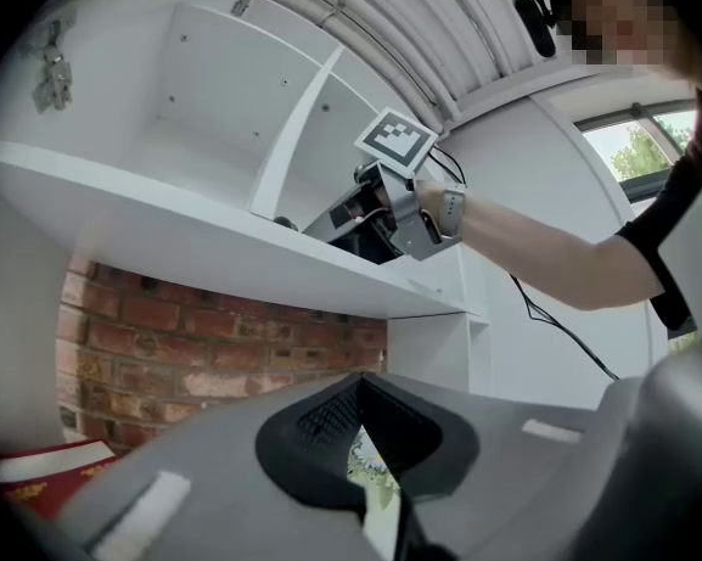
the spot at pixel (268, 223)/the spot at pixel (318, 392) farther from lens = the spot at pixel (268, 223)
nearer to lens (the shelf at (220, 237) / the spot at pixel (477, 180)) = the shelf at (220, 237)
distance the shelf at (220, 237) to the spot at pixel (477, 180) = 141.3cm
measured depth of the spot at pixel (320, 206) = 45.7cm
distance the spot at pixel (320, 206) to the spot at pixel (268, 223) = 38.1cm
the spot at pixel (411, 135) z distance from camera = 14.9cm
